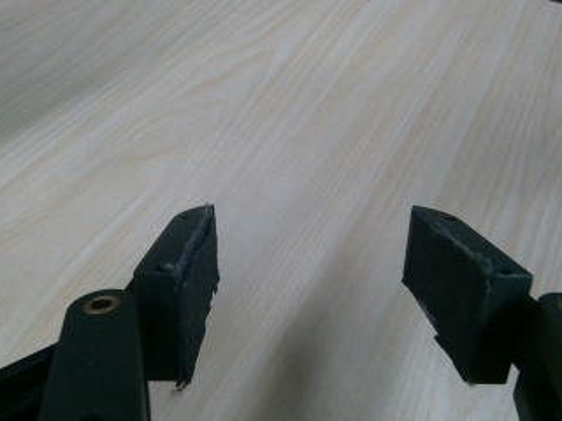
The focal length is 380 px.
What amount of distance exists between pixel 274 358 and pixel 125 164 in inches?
4.76

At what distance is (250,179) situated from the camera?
0.619 ft

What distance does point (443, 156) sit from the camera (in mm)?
200

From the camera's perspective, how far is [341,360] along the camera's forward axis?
14.3 cm

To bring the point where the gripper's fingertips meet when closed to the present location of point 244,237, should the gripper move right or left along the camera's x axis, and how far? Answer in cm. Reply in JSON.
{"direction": "left", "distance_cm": 2.5}

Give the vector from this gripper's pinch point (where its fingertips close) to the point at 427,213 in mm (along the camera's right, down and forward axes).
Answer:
(29, -7, -15)

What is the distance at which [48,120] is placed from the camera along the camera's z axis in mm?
209

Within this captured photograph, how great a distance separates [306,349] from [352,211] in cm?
6.8

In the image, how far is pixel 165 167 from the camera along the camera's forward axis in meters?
0.192

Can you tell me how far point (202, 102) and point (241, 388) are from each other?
0.153m

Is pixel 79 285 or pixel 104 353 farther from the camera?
pixel 79 285

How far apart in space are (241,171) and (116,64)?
0.118m

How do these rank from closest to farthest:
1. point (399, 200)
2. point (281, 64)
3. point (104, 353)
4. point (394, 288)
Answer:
point (104, 353) < point (394, 288) < point (399, 200) < point (281, 64)

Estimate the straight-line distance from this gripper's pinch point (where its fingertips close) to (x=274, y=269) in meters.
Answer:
0.054

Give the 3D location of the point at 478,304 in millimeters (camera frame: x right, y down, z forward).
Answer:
(39, 18, 74)

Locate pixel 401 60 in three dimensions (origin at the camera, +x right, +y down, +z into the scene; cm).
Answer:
(7.7, -9.7, 24.5)

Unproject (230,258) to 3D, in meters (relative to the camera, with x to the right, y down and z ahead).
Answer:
(-0.022, 0.021, 0.165)

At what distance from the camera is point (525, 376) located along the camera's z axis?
7.0cm

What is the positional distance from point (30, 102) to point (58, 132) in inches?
1.29

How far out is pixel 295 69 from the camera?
0.776 ft

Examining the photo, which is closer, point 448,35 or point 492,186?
point 492,186

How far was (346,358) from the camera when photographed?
0.143 m

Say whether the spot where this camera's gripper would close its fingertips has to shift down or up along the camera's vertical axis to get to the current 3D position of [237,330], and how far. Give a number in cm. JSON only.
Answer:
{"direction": "down", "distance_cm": 3.9}

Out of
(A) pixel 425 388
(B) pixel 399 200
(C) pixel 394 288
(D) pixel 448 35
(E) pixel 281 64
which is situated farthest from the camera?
(D) pixel 448 35

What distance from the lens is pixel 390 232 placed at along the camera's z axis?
0.174m

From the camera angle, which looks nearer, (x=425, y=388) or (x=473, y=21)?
(x=425, y=388)

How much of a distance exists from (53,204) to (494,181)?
216 millimetres
